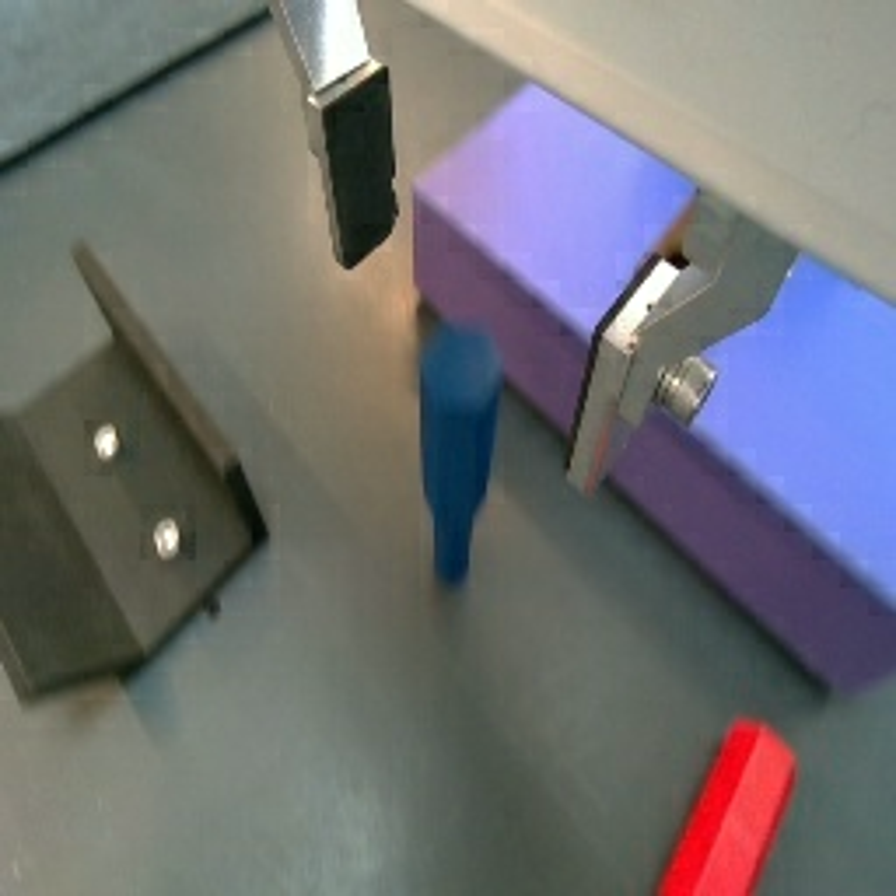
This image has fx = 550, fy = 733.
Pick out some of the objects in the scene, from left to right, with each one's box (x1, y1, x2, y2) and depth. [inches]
1. black metal bracket: [0, 245, 266, 700], 9.1 in
2. purple box: [413, 88, 896, 690], 9.3 in
3. blue peg: [420, 326, 500, 584], 5.7 in

